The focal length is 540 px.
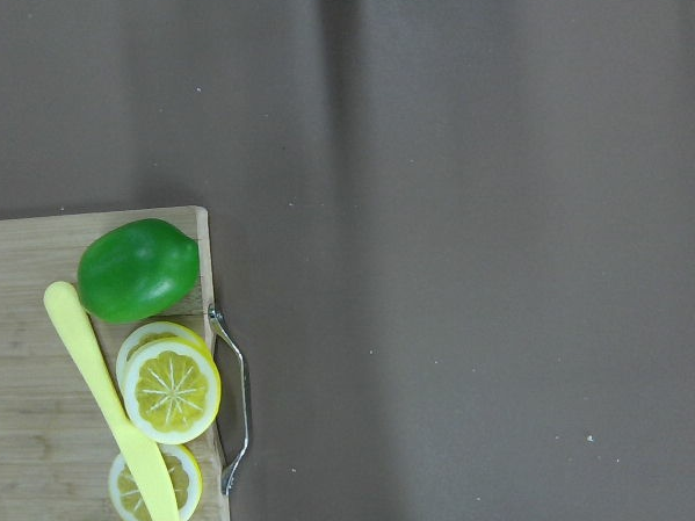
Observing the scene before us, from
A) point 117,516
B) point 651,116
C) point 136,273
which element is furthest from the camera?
point 117,516

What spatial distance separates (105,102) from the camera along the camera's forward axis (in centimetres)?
33.4

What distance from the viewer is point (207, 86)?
32.7 cm

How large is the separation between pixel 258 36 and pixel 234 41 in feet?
0.05

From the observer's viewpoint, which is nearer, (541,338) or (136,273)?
(136,273)

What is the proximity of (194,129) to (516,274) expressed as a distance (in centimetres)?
21.3

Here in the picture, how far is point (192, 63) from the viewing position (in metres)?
0.33

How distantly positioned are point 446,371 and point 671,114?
194 mm

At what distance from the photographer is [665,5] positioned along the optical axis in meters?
0.30

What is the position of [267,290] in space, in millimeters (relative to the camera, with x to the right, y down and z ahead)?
(-49, 19, 329)

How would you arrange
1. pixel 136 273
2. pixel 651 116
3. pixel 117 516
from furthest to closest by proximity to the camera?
1. pixel 117 516
2. pixel 651 116
3. pixel 136 273

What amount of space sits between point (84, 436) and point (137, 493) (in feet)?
0.16

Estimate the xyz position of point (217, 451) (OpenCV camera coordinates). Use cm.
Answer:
(-7.9, 11.7, 32.6)

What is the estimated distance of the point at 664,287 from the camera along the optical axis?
306 mm

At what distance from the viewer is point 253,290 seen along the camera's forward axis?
0.33 m

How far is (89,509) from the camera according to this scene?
0.33m

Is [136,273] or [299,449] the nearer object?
[136,273]

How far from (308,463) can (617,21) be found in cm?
31.6

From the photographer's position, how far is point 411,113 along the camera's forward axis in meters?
0.32

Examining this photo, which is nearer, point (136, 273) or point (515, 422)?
point (136, 273)

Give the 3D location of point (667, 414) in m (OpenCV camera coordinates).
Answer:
(0.184, 0.089, 0.309)

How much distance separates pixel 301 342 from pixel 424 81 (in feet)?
0.57

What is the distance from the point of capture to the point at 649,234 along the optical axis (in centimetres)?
30.6
